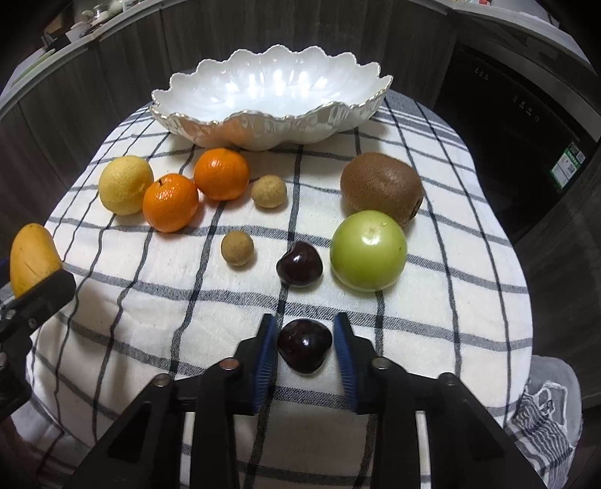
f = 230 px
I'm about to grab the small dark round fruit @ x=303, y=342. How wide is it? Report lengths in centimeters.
2.6 cm.
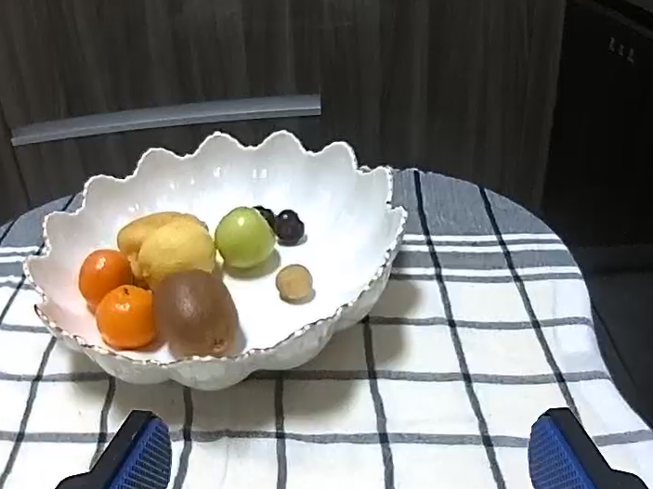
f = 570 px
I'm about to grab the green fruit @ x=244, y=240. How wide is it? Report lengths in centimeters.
4.3 cm.
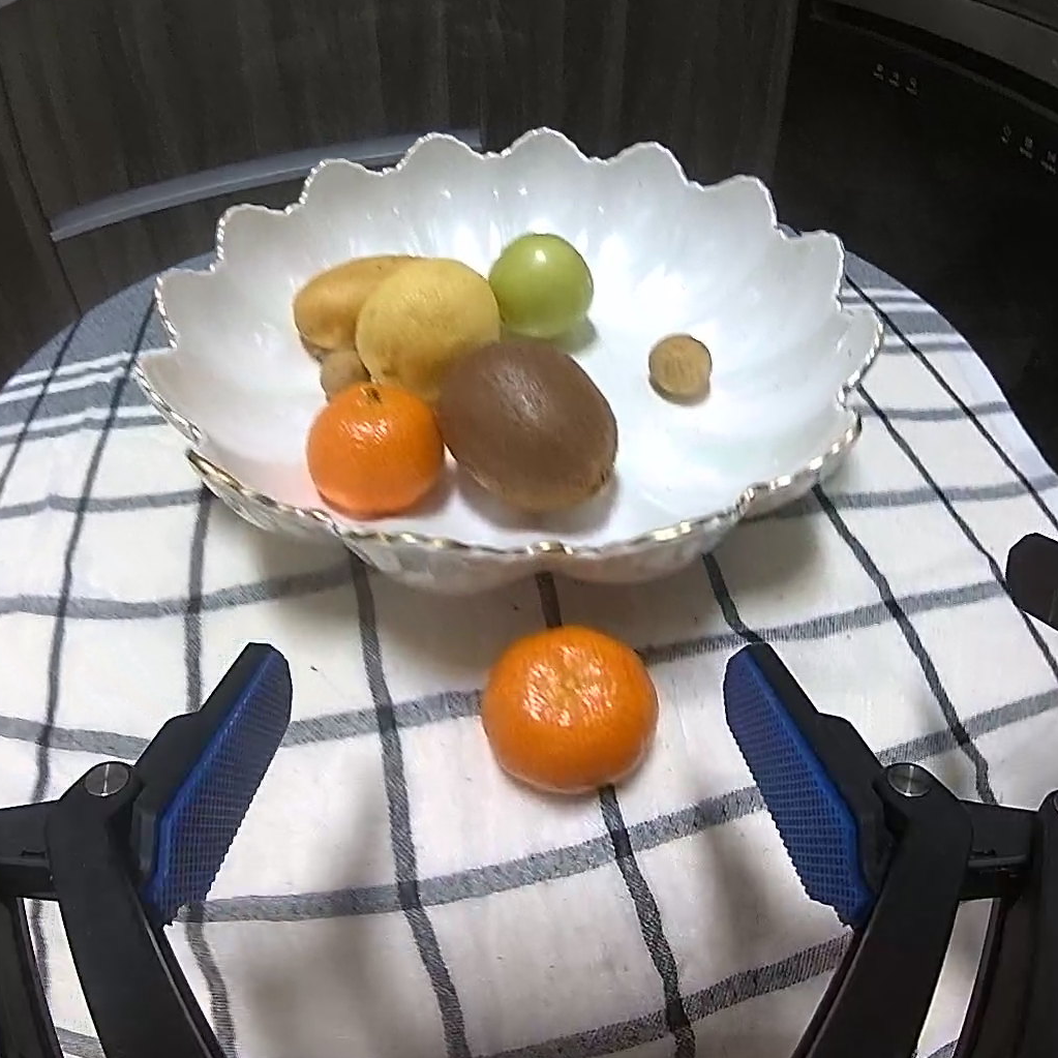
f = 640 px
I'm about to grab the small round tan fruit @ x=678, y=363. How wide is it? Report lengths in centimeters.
2.6 cm.
